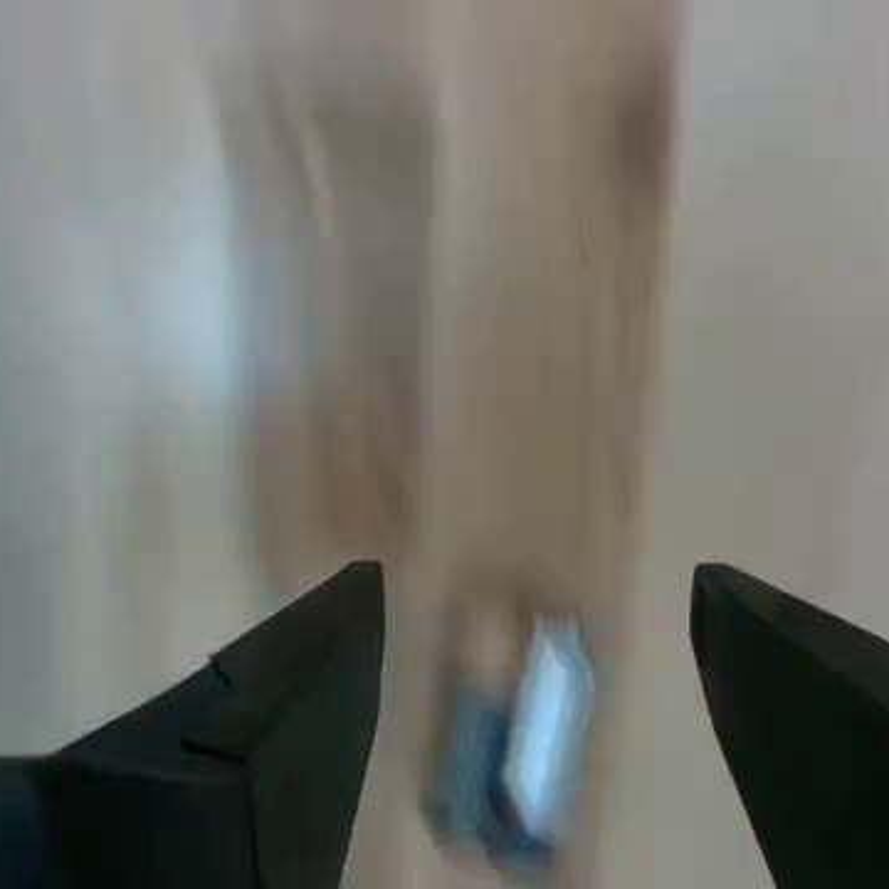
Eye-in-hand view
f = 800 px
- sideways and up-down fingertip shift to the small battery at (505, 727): left by 0.002 m and down by 0.050 m
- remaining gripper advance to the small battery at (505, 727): 0.034 m
